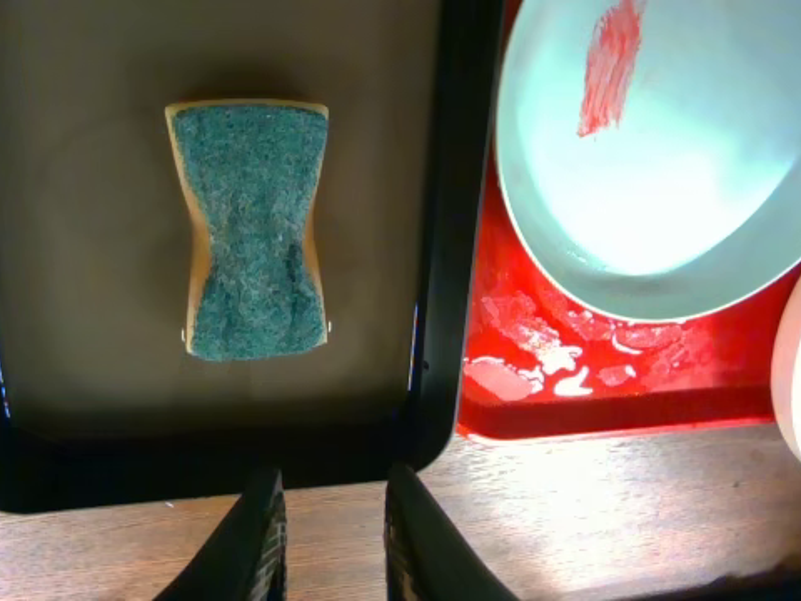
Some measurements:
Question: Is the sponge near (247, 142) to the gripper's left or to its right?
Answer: left

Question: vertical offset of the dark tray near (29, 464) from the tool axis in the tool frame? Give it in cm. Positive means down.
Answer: 8.1

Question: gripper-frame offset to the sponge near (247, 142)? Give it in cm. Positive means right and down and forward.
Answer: -3.0, -4.1, 11.2

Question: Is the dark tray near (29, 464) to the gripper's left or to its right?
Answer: left

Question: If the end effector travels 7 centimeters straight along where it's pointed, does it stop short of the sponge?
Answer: yes

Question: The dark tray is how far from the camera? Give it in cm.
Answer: 21.5

